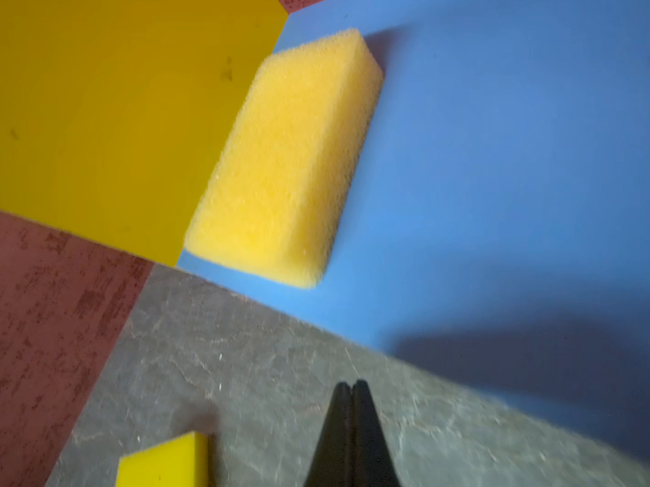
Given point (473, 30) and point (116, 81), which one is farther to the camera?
point (116, 81)

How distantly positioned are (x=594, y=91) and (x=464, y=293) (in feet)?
0.252

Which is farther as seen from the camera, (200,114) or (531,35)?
(200,114)

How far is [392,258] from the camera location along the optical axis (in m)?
0.118

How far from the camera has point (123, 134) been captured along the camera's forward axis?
171mm

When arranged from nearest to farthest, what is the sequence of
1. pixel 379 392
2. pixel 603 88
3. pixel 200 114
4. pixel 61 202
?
pixel 603 88 < pixel 61 202 < pixel 200 114 < pixel 379 392

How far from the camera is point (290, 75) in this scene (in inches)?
6.05

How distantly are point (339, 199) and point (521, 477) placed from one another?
19.0 cm

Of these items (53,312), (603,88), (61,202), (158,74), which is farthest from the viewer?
(53,312)

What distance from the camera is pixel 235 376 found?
340mm

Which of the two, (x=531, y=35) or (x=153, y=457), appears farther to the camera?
(x=153, y=457)

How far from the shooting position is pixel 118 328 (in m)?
0.564

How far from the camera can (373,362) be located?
258 mm

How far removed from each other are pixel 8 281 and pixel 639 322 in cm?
63.0

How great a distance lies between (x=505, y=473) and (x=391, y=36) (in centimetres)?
24.9

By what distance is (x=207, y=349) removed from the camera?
0.379 m

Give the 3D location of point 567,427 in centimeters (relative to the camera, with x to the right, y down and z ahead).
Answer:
(6.0, 4.3, 7.5)

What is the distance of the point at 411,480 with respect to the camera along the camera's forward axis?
0.216 metres

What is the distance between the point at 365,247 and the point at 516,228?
0.055m

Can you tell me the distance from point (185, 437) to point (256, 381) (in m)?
0.076

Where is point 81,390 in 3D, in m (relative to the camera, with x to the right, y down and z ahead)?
(-0.391, 0.220, 0.542)

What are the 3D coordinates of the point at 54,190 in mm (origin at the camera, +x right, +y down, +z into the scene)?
(-128, -24, 155)

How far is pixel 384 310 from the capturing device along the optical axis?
0.370 ft
